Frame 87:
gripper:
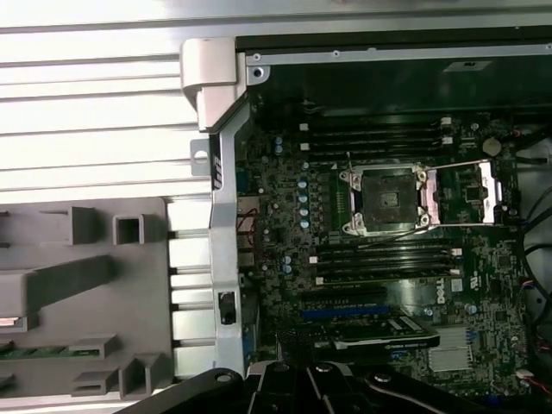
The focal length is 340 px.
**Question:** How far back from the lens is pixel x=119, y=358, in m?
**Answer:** Roughly 0.366 m

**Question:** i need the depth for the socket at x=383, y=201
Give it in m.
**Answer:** Roughly 0.359 m

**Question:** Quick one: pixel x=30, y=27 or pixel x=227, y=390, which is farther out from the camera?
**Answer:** Pixel x=30, y=27

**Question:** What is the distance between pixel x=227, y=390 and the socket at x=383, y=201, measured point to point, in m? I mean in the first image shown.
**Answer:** Roughly 0.297 m

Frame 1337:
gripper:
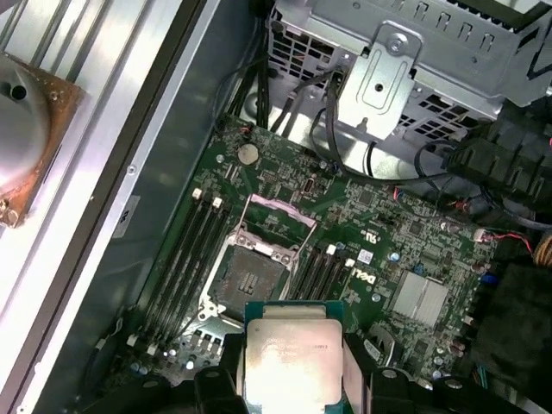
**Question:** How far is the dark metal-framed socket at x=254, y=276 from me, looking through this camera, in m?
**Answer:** Roughly 0.329 m

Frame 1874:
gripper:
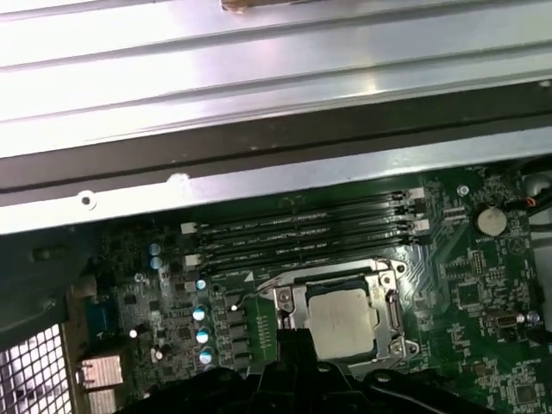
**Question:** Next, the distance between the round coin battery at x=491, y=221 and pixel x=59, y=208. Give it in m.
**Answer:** Roughly 0.248 m

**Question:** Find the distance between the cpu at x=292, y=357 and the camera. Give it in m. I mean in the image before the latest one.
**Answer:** Roughly 0.149 m

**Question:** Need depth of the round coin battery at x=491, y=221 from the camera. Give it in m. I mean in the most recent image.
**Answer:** Roughly 0.230 m

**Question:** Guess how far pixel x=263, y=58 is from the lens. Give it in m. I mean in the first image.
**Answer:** Roughly 0.213 m

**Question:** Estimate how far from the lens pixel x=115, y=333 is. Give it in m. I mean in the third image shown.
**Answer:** Roughly 0.227 m

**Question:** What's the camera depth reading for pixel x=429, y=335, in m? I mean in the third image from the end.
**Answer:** Roughly 0.291 m

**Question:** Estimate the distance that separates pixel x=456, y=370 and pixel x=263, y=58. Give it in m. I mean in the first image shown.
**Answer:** Roughly 0.360 m

